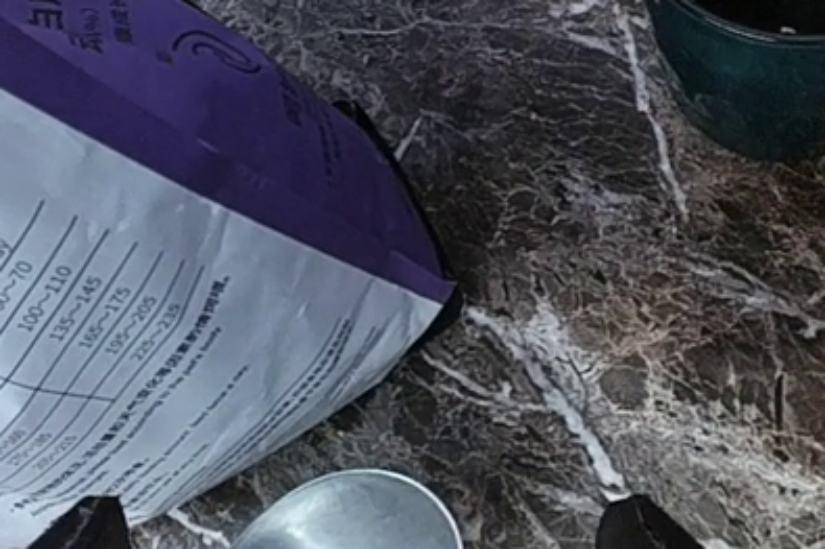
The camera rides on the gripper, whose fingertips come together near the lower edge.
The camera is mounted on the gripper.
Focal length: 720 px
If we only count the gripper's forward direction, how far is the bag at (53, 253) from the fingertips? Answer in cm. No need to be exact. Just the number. 3
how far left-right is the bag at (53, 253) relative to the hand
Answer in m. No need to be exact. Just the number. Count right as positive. -0.05
